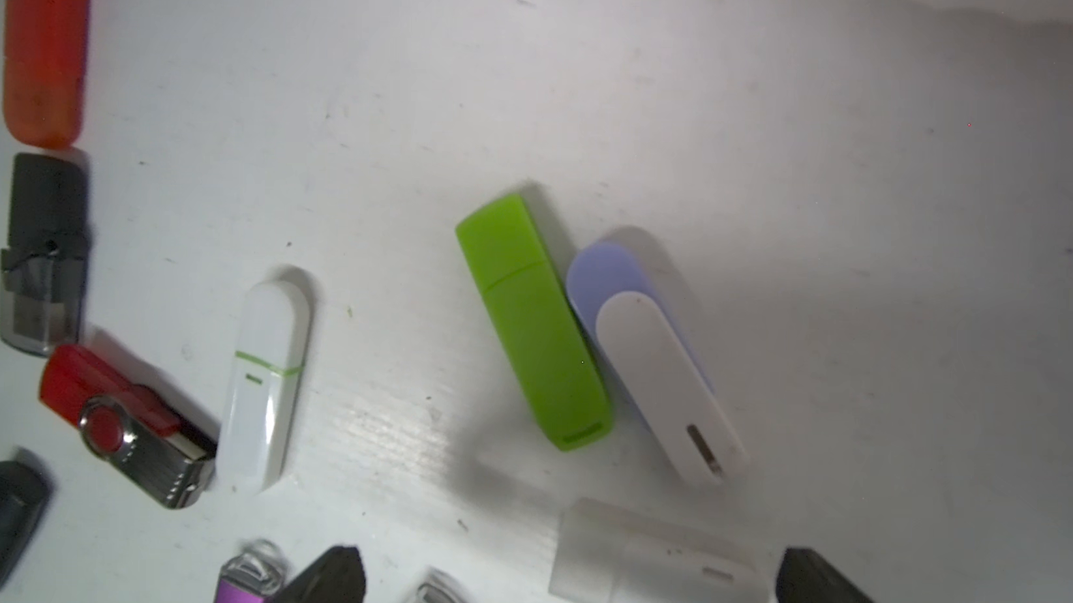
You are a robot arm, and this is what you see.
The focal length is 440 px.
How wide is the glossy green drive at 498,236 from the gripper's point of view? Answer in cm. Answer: 1.8cm.
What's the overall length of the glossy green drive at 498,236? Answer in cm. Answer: 5.7cm.
